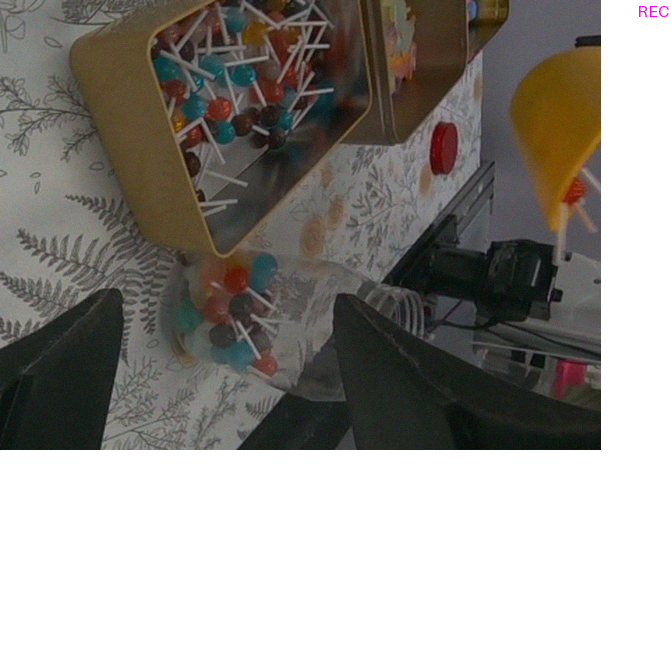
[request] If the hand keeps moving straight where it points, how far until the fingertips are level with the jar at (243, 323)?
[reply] roughly 70 mm
